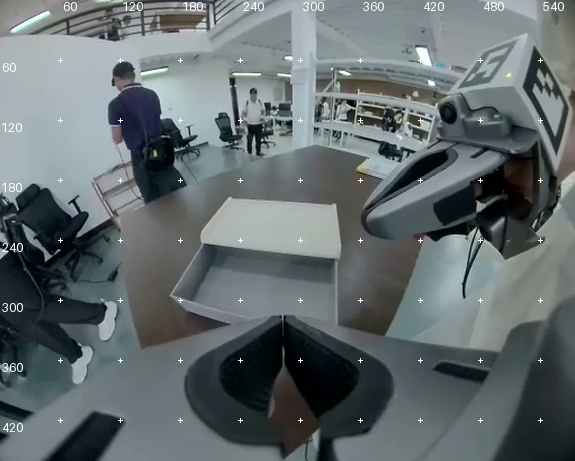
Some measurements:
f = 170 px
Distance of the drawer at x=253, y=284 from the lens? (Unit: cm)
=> 29.8 cm
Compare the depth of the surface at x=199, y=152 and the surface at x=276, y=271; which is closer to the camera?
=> the surface at x=276, y=271
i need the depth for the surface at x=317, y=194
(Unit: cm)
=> 57.7 cm
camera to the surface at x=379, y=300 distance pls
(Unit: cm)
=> 27.9 cm
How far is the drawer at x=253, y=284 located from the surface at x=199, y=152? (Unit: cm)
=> 518.7 cm
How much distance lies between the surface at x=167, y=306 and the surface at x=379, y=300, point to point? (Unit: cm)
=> 40.0 cm
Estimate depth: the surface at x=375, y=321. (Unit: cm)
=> 24.9 cm
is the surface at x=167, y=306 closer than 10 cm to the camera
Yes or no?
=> no
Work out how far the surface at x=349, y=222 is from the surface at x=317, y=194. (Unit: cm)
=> 17.2 cm
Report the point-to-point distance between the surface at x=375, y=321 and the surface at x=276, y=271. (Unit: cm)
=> 20.0 cm
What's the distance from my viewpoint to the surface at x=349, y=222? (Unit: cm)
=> 45.6 cm
